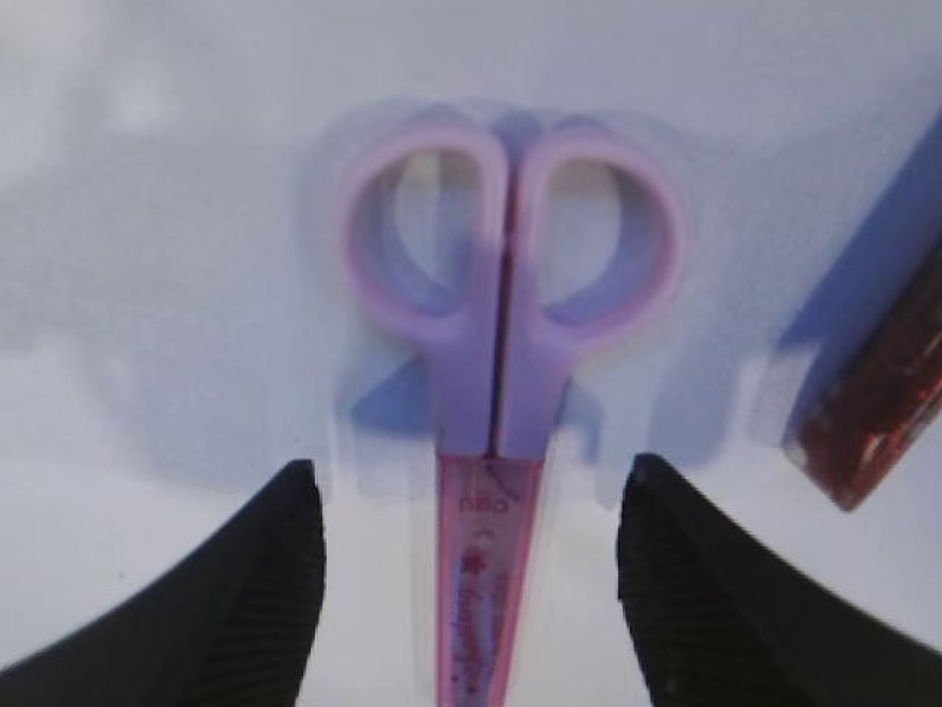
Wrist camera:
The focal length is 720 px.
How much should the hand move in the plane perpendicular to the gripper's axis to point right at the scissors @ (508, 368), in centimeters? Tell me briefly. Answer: Shift it 0.7 cm right and 1.9 cm up.
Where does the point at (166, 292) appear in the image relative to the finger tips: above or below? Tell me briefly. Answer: In the image, the point at (166, 292) is above the finger tips.
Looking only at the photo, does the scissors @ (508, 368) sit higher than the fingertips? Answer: Yes.
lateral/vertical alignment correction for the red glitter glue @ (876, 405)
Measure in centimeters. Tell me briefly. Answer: Shift it 6.1 cm right and 1.7 cm up.
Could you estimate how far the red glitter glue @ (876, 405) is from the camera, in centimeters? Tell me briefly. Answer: Its depth is about 10.9 cm.
